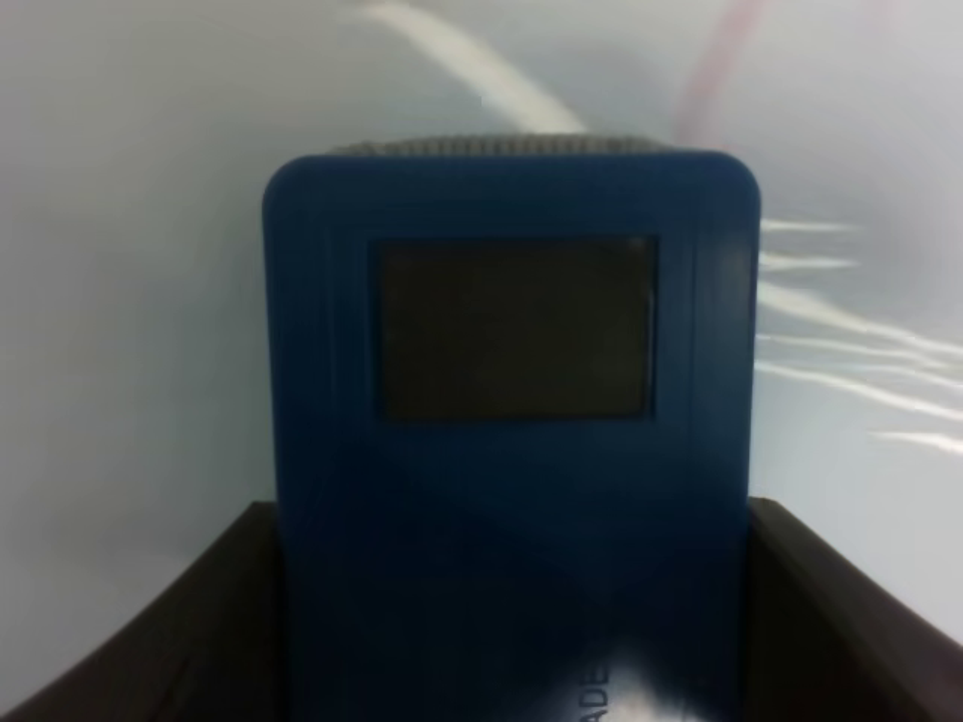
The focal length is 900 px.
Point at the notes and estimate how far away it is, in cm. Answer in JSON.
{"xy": [721, 66], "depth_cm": 12.7}
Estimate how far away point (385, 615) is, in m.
0.111
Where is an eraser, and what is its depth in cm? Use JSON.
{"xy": [512, 378], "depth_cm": 10.6}
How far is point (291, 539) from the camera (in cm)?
10.9
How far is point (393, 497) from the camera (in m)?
0.108
